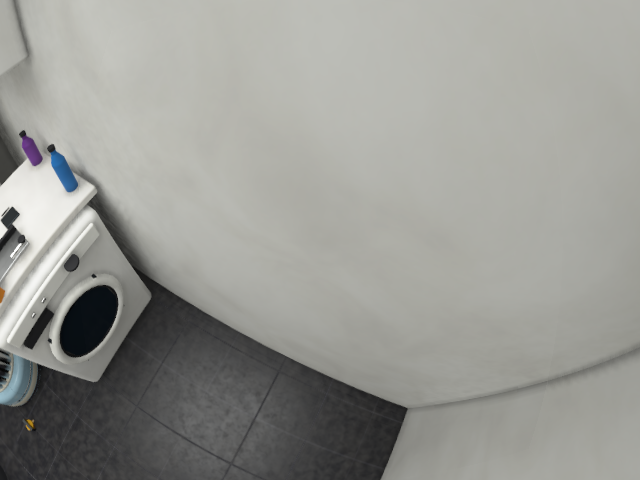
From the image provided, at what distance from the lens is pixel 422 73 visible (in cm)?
31.0

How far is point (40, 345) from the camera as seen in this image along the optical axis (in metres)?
0.816

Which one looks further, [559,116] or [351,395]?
[351,395]

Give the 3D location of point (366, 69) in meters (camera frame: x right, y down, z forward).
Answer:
(0.057, -0.208, 0.335)

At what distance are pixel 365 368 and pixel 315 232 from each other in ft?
2.831

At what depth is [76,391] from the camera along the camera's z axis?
4.100ft

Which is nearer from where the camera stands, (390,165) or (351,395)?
(390,165)

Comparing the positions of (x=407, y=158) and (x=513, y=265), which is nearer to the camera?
(x=407, y=158)

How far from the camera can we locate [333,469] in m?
1.358

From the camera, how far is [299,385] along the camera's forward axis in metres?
1.591

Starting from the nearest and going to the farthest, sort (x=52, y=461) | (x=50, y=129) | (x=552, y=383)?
(x=552, y=383) → (x=50, y=129) → (x=52, y=461)

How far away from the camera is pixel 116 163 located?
78.8 cm

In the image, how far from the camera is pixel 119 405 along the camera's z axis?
1.293 metres

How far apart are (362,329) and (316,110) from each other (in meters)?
0.705

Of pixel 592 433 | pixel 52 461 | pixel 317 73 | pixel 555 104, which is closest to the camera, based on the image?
pixel 555 104

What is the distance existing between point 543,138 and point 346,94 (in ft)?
0.851

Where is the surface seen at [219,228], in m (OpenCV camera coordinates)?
(-0.272, -0.031, 0.806)

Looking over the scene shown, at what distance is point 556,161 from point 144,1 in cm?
65.7

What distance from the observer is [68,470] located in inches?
38.45

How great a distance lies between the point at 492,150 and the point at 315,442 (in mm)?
1648

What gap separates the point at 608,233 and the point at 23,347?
1647mm

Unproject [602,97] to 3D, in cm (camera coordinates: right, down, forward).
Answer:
(31.5, -15.9, 21.5)

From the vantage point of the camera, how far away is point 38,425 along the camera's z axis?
1.047 meters
